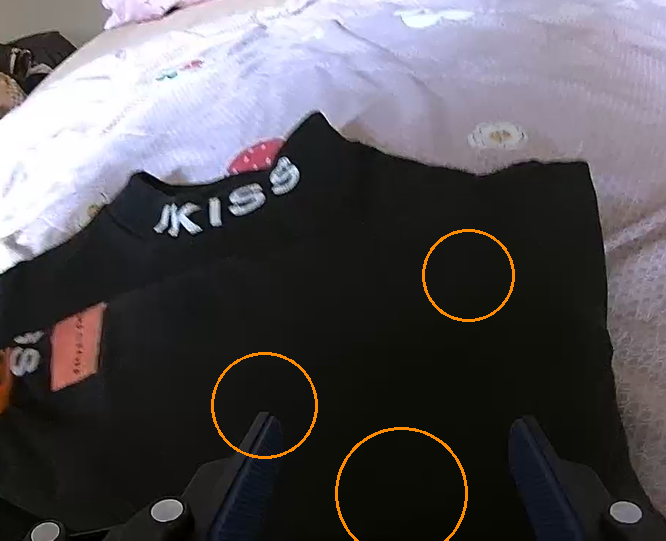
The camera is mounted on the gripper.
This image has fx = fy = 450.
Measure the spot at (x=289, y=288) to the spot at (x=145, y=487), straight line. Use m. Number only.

0.10

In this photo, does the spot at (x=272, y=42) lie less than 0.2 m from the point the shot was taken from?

no

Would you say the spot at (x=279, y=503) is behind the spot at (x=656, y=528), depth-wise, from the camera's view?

yes

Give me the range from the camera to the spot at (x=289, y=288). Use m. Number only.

0.19

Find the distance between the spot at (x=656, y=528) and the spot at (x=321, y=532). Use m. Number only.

0.10

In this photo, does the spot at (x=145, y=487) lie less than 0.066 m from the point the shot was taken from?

no

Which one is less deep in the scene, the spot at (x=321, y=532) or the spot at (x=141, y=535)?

spot at (x=141, y=535)

